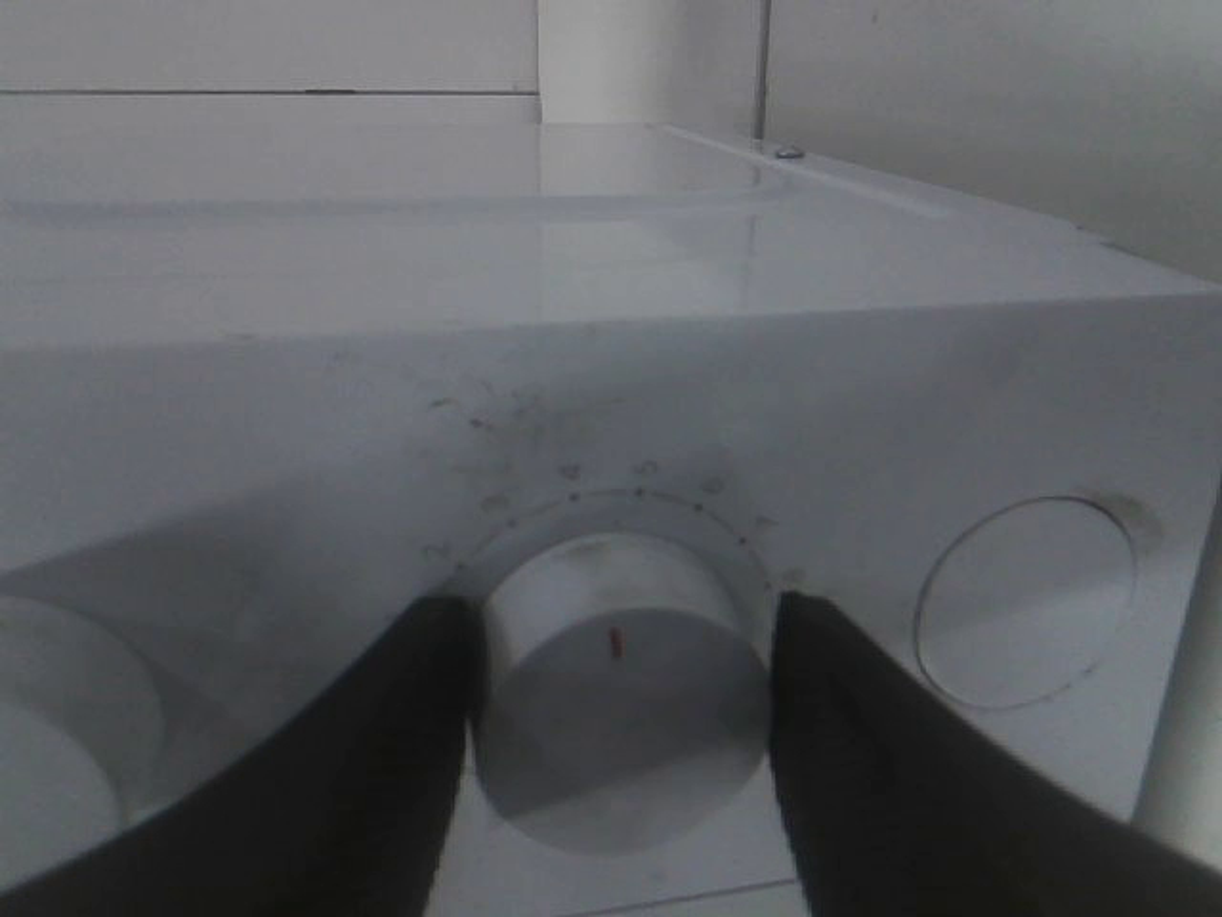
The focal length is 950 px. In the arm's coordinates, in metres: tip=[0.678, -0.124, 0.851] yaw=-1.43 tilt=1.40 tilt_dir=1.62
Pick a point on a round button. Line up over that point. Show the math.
Round button: pixel (1022, 602)
Going straight down, the gripper lands at: (612, 668)
Gap right in the picture: about -0.008 m (measured in the arm's xy plane; from this camera angle, the point appears right of the landing spot)
Gap up in the picture: about 0.000 m
Picture right, in the arm's axes = (cos(yaw), sin(yaw)) = (cos(-1.43), sin(-1.43)) = (0.140, -0.990)
Picture up, in the arm's axes = (-sin(yaw), cos(yaw)) = (0.990, 0.140)
Move = gap right * picture right + gap up * picture up = -0.008 * (0.140, -0.990) + 0.000 * (0.990, 0.140) = (-0.001, 0.008) m
Goal = tip + move = (0.678, -0.124) + (-0.001, 0.008) = (0.677, -0.116) m
Length of the move = sqrt((-0.001)^2 + 0.008^2) = 0.008 m
Lined up already (within 0.02 m)? 0.008 < 0.02, so yes
